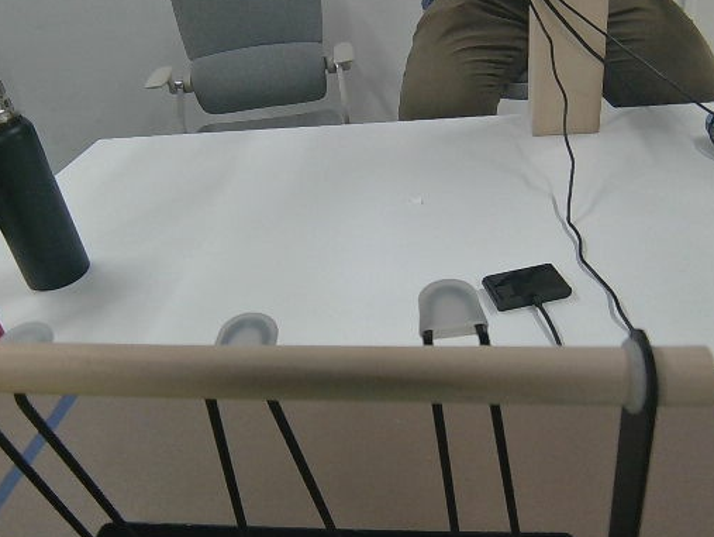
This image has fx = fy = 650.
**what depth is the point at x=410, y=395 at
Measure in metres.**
The camera is 0.155 metres from the point at x=410, y=395.

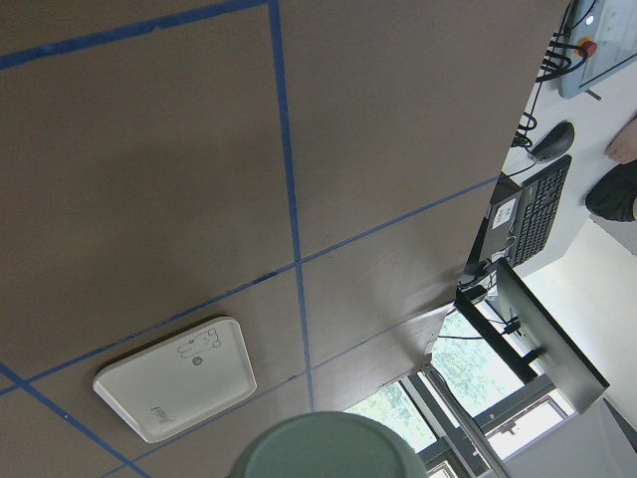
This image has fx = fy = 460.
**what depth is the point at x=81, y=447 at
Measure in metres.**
The camera is 0.783 metres from the point at x=81, y=447.

